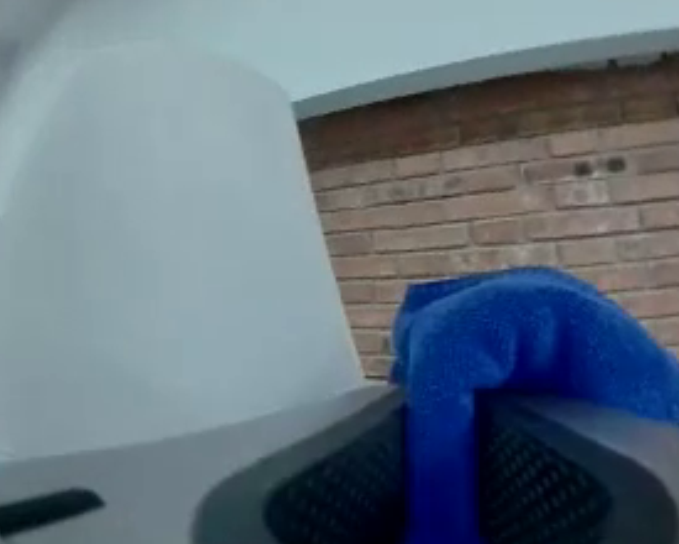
1. Let me know whether the point at (137, 127) is farther from the camera than 0.3 meters. (Y/N)
N
2. What's farther from the viewpoint: the point at (529, 399) or the point at (139, 166)?
the point at (139, 166)
3. How far from the camera would you say the point at (413, 45) is?
0.707 meters
4. Which is the far one, the point at (354, 253) or the point at (149, 8)?
the point at (149, 8)
5. From this vantage point, how far off is the point at (109, 53)?
0.151 meters
